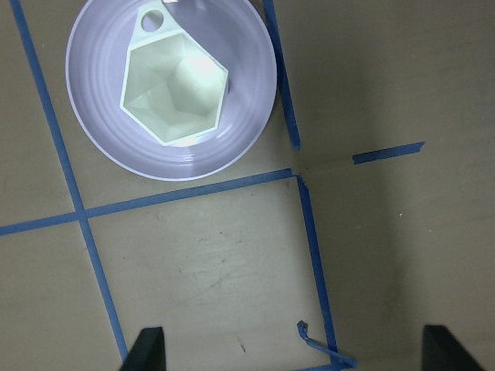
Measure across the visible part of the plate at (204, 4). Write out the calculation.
Physical span ≈ 19.9 cm
Edge pixels: (66, 72), (276, 72)
Span in pixels = 276 − 66 = 210 px
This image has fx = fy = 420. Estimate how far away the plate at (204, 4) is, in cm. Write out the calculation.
Distance = focal length × physical span / span in pixels = 420 × 19.9 / 210 = 39.8 cm
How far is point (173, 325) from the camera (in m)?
0.485
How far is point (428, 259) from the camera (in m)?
0.461
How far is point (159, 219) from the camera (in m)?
0.456
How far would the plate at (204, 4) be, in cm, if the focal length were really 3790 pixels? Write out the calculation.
Distance = focal length × physical span / span in pixels = 3790 × 19.9 / 210 = 359.1 cm
